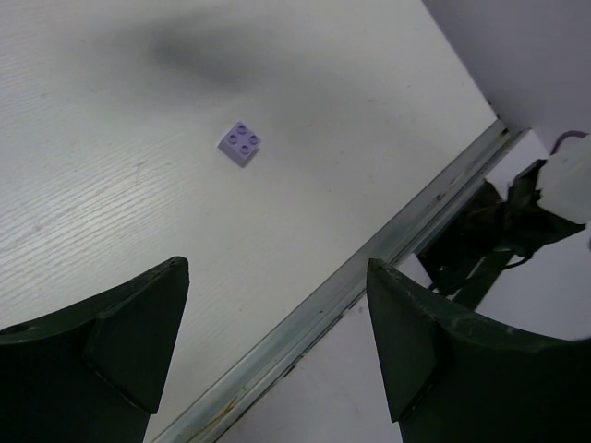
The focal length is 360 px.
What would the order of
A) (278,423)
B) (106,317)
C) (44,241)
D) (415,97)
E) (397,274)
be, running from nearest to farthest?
(106,317) < (397,274) < (44,241) < (278,423) < (415,97)

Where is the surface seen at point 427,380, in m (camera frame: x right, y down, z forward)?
(0.032, 0.036, 0.083)

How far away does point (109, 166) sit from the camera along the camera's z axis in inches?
13.24

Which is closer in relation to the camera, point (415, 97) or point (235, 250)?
point (235, 250)

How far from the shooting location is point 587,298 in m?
0.61

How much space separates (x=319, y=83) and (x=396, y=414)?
0.43 m

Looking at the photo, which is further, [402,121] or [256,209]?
[402,121]

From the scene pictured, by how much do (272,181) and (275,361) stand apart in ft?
0.63

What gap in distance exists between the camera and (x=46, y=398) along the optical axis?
0.07m

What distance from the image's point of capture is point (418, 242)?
47.5 cm

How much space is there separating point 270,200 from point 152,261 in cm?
13.8

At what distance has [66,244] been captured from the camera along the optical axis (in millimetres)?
308

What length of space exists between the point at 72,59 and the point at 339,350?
0.40m

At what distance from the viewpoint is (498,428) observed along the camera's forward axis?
0.197ft

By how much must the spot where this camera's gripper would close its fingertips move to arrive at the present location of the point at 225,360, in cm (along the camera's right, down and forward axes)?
(-5.4, 11.2, 19.3)

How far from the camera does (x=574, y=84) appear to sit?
0.56 metres

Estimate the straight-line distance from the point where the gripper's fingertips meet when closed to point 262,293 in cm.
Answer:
23.0

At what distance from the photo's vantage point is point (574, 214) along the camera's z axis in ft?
1.19

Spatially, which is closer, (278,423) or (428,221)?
(278,423)

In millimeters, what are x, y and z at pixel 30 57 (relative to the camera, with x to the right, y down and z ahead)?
(-236, -154, 329)

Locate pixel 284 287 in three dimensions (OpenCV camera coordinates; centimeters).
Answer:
(-0.4, 6.6, 38.4)

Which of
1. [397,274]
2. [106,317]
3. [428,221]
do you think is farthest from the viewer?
[428,221]

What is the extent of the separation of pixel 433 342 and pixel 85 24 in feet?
1.40

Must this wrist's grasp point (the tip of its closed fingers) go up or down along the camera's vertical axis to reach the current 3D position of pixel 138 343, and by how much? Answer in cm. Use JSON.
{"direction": "down", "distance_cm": 1.7}

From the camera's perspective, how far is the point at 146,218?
0.34 m

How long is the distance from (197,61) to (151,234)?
0.661 ft

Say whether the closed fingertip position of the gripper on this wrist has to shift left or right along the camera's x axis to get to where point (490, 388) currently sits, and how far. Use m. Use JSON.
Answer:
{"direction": "right", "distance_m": 0.038}
